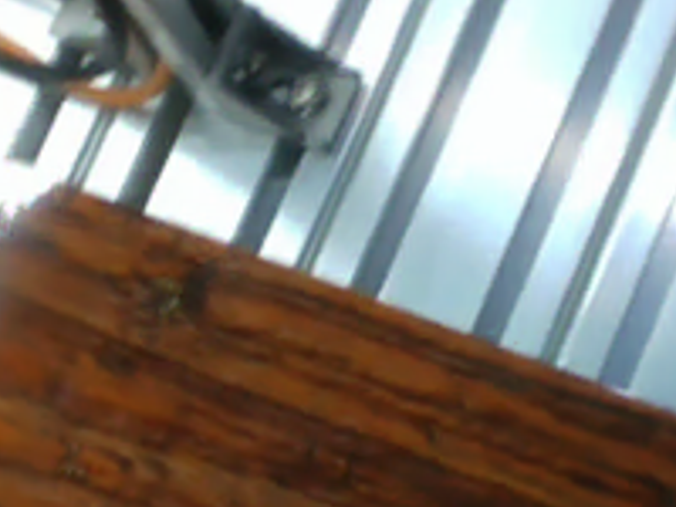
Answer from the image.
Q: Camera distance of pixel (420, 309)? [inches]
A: 18.2 in
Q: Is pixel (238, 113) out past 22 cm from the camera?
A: Yes
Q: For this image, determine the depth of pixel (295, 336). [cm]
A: 46.4 cm
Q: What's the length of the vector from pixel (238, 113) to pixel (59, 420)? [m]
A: 0.110 m
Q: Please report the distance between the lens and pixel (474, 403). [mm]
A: 452 mm
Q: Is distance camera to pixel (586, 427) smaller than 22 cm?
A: No
